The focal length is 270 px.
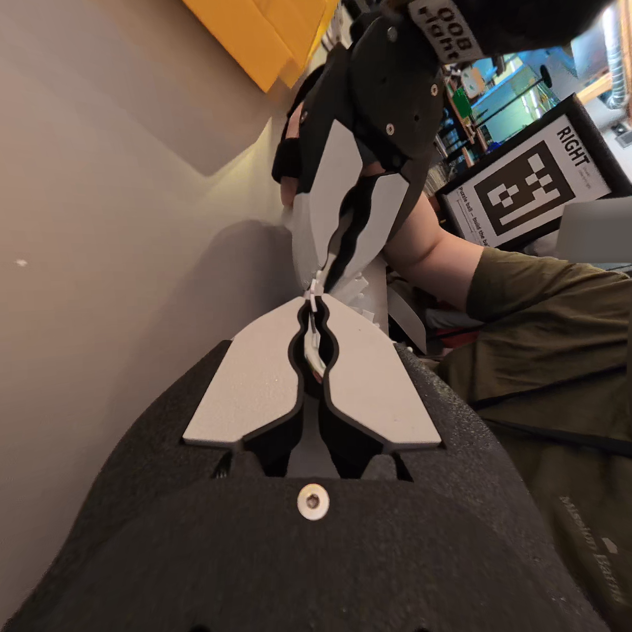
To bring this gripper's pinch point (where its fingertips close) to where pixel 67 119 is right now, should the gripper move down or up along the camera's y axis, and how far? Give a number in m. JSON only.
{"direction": "up", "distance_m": 0.102}

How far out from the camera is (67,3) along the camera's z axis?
17.3 cm

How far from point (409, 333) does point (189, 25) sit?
0.589m

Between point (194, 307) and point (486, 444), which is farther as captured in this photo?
point (194, 307)

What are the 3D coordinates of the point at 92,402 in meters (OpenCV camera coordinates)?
(-0.100, 0.038, 0.118)

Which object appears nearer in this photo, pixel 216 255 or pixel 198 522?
pixel 198 522

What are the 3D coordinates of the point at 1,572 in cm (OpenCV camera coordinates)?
(-10.5, 8.6, 8.9)

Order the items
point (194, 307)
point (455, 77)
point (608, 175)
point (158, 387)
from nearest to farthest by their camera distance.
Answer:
point (158, 387) → point (194, 307) → point (608, 175) → point (455, 77)

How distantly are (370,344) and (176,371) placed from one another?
111 mm

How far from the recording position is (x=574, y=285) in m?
0.337

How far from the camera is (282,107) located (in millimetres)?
330

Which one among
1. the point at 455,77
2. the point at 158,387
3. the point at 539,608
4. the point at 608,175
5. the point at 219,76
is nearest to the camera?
the point at 539,608

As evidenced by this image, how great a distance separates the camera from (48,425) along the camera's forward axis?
0.107m

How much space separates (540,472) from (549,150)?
0.673 metres

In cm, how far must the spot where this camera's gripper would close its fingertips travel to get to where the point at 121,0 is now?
28.5

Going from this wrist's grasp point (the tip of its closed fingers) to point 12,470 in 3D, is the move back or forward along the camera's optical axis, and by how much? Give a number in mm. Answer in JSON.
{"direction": "back", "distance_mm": 47}

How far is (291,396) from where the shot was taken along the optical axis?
0.075 m

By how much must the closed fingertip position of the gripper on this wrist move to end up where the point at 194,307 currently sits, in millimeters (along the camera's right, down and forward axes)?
(-75, 3, 22)

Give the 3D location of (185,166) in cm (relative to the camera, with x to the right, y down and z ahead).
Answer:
(-9.6, -11.1, 19.6)

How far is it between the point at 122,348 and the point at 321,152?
0.472 feet

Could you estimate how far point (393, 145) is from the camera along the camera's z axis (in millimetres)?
159

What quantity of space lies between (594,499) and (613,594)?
66mm

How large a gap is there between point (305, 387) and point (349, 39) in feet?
3.424

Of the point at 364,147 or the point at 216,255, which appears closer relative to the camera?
the point at 364,147

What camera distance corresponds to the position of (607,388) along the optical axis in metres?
0.285

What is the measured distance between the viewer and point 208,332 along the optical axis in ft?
0.547

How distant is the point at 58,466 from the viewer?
10.5 centimetres
